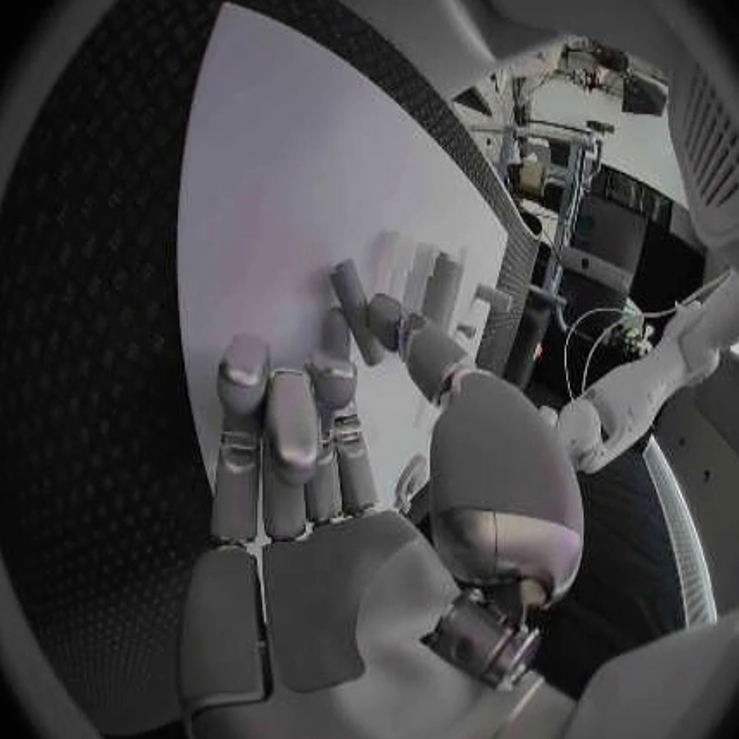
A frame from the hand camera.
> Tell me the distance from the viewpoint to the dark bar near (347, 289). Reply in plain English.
The estimated depth of the dark bar near (347, 289) from the camera is 119 mm.
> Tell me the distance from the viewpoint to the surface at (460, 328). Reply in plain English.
The estimated depth of the surface at (460, 328) from the camera is 245 mm.
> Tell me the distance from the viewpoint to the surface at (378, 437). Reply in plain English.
The estimated depth of the surface at (378, 437) from the camera is 220 mm.
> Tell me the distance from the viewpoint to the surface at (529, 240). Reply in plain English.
The estimated depth of the surface at (529, 240) from the camera is 411 mm.
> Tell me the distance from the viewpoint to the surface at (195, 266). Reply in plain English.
The estimated depth of the surface at (195, 266) from the camera is 77 mm.
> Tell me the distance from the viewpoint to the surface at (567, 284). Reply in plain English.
The estimated depth of the surface at (567, 284) from the camera is 795 mm.
